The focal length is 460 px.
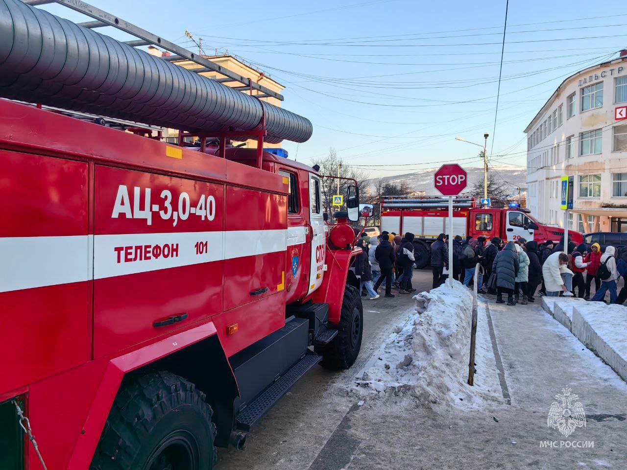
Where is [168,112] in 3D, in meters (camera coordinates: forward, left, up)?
(3.59, 1.14, 0.96)

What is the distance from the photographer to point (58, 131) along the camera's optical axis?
2.01 m

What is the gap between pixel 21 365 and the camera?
1.83 m

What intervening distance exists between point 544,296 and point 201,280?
38.0 feet

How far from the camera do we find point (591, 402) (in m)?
5.07

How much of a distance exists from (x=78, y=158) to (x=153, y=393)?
1308 mm

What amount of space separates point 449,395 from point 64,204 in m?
4.41

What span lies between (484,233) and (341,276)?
15.2 metres

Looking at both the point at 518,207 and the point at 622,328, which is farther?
the point at 518,207

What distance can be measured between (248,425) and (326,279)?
2.87 m

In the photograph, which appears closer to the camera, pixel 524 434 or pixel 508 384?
pixel 524 434

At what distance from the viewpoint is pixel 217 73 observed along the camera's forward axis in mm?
4812

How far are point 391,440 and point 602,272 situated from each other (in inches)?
366

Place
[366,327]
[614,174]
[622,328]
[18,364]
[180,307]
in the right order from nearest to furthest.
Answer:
[18,364]
[180,307]
[622,328]
[366,327]
[614,174]

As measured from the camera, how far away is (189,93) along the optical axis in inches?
140

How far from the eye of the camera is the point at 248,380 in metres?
3.70

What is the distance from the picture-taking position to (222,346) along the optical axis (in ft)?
10.8

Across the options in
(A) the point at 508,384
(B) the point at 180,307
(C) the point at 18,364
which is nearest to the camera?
(C) the point at 18,364

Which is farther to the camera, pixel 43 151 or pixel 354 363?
pixel 354 363

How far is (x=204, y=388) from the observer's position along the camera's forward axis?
10.9ft

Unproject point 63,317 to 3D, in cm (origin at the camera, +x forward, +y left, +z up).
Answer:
(203, 111, -36)

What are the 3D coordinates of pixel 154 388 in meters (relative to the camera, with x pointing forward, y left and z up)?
(2.55, 0.89, -0.86)

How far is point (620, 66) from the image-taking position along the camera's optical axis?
103 ft
